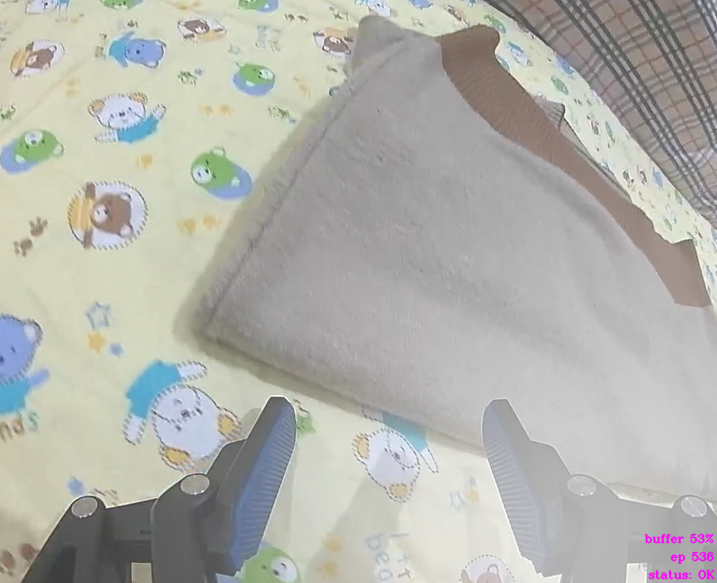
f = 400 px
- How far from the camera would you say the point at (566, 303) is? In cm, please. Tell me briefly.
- Maybe 19.1 cm.
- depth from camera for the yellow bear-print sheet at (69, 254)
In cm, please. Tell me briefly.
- Close to 11.5 cm.
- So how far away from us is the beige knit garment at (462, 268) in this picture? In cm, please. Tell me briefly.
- Maybe 16.8 cm.
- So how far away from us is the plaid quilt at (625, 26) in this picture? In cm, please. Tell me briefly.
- I'd say 33.3 cm.
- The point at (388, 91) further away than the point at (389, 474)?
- Yes.
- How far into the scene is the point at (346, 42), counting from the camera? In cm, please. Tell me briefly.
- Estimated at 23.8 cm.
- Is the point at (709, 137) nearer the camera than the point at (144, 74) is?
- No.
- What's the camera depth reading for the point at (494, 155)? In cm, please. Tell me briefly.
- About 21.9 cm.
